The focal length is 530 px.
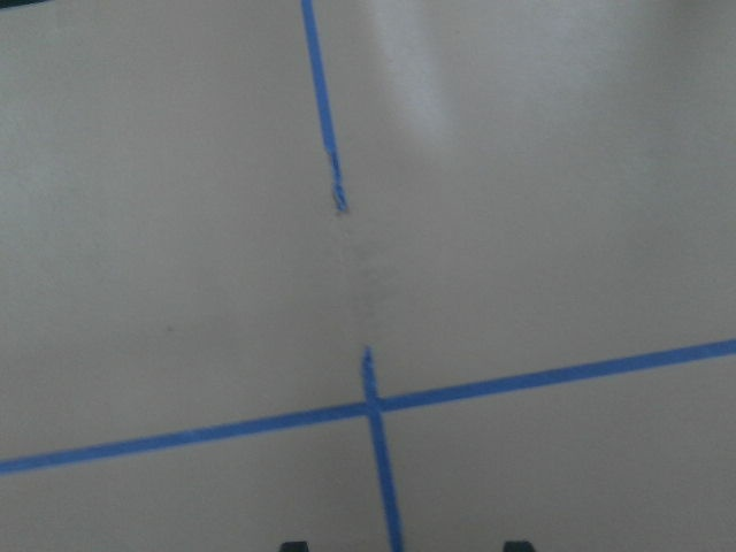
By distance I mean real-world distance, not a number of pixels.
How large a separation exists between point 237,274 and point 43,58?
0.28 meters

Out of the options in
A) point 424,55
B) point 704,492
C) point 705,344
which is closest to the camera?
point 704,492

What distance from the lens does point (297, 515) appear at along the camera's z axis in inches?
14.43

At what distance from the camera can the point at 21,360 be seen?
41.0cm

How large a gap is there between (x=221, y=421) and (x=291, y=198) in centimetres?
17.7

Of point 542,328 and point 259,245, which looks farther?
point 259,245

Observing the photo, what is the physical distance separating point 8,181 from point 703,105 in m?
0.56

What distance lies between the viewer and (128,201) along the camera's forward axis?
1.425ft

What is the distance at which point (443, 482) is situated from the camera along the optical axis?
0.36 metres

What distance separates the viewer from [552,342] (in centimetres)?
37.9

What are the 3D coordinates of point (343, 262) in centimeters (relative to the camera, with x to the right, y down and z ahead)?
(-1.9, -1.3, 40.7)

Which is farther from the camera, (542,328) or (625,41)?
(625,41)

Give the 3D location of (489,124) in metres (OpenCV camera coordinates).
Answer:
(0.095, -0.122, 0.423)

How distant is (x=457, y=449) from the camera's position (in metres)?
0.37

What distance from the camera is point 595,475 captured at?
0.35 meters

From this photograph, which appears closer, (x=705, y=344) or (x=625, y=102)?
(x=705, y=344)

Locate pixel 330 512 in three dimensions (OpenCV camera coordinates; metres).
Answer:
(-0.026, 0.159, 0.365)

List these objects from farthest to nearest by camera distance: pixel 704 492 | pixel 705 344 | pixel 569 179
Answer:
pixel 569 179, pixel 705 344, pixel 704 492

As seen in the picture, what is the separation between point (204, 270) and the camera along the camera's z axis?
1.363 feet

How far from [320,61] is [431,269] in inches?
7.99

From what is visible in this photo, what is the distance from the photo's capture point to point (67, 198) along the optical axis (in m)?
0.44

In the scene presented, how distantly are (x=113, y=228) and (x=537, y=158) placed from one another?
13.38 inches

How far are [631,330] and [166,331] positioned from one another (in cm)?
34.0
